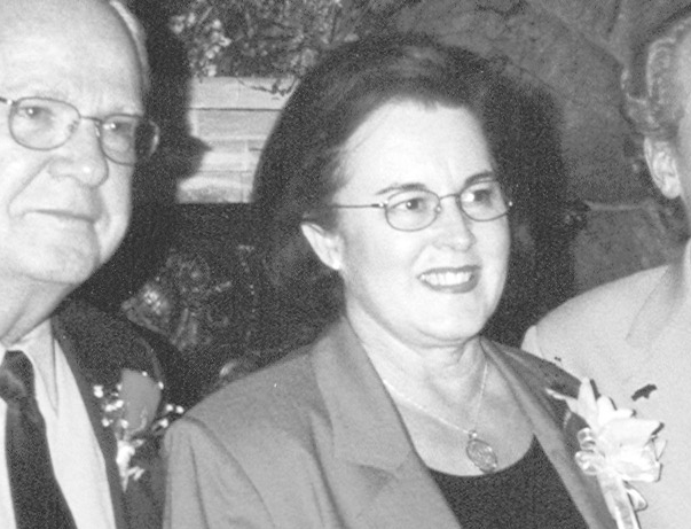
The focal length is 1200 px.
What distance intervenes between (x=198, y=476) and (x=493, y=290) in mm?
586

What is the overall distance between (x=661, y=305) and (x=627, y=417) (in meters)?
0.35

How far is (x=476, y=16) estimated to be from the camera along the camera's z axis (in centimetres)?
386

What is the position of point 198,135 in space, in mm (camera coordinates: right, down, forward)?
(-381, -331, 3139)

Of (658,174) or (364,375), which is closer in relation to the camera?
(364,375)

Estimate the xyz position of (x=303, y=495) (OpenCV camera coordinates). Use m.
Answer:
(-0.07, 0.36, 1.84)

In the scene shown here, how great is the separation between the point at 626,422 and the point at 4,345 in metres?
1.05

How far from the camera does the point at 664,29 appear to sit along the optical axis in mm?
2413

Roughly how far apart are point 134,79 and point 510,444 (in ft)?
2.92

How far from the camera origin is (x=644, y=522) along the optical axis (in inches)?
84.2

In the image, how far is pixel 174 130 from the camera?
3.14 metres

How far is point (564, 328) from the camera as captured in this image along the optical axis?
246 cm

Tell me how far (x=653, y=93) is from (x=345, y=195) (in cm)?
74

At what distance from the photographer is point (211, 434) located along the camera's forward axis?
186 centimetres

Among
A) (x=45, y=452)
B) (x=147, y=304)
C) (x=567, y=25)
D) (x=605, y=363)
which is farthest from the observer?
(x=567, y=25)

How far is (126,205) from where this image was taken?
77.2 inches

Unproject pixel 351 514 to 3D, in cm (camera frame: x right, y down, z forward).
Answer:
(1, 39, 186)

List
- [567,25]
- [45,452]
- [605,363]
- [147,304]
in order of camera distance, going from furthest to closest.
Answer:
[567,25], [147,304], [605,363], [45,452]

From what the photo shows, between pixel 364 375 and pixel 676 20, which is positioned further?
pixel 676 20

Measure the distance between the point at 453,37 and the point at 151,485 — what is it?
2.21 metres

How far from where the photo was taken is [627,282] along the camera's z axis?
8.17ft

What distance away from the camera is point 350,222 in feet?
6.70

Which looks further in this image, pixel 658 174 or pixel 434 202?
pixel 658 174
